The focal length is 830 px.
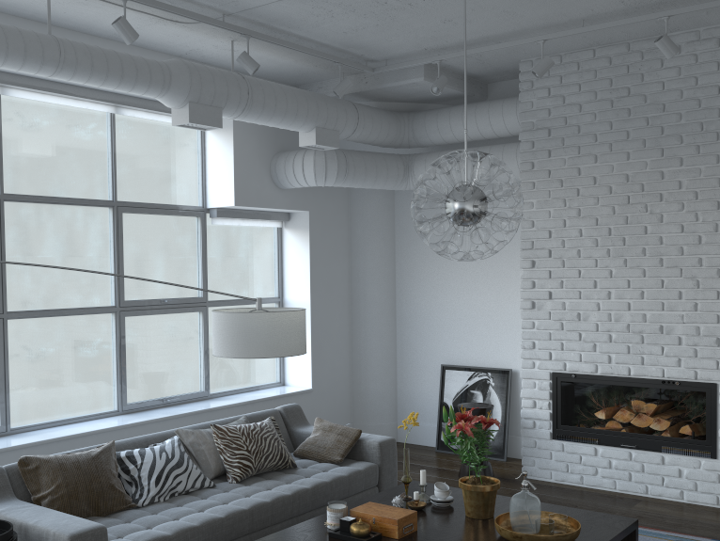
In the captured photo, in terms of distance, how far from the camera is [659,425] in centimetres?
592

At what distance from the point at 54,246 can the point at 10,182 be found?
83.6 inches

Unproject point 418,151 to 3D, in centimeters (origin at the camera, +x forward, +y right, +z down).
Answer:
(773, 54, -109)

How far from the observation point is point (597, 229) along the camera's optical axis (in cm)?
616

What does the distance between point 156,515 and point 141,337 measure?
2194 cm

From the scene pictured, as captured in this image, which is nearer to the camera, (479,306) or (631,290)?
(631,290)

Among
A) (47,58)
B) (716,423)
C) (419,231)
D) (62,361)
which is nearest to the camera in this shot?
(419,231)

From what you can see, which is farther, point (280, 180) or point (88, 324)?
point (88, 324)

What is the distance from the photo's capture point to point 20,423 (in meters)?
20.3

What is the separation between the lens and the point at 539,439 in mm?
6442

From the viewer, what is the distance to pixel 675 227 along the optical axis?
584 centimetres

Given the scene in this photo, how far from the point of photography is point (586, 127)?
620 centimetres

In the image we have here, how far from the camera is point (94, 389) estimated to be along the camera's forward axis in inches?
937

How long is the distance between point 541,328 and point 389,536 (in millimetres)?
2976

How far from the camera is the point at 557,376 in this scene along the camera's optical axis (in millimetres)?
6340

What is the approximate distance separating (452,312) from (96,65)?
398cm

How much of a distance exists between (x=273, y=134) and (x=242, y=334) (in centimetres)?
368

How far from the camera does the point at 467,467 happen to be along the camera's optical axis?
6443 millimetres

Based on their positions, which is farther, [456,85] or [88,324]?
[88,324]

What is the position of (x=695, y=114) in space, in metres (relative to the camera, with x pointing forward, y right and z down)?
(5.76, 2.25, -1.05)

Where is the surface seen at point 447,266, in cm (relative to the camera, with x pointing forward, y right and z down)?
(756, 79, -3)

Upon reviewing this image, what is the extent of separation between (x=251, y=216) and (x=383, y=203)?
1.37 meters

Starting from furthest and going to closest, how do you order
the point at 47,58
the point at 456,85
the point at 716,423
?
the point at 456,85, the point at 716,423, the point at 47,58
